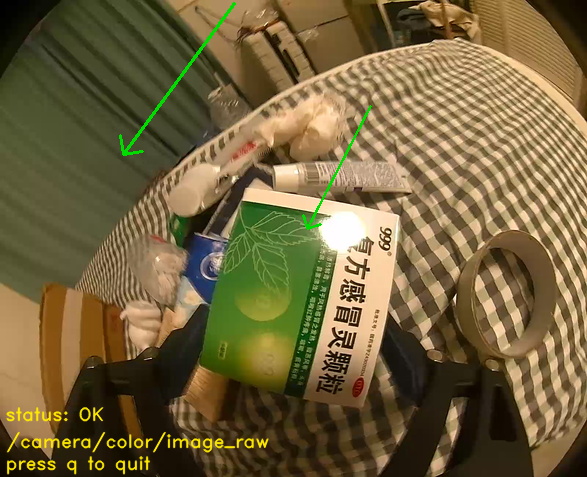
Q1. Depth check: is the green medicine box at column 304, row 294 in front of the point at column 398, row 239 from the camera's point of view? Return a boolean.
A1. True

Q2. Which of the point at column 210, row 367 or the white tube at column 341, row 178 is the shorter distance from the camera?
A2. The point at column 210, row 367

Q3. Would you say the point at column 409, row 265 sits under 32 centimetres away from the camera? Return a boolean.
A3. True

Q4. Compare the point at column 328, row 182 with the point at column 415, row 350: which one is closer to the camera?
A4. The point at column 415, row 350

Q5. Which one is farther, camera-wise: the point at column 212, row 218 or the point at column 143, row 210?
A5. The point at column 143, row 210

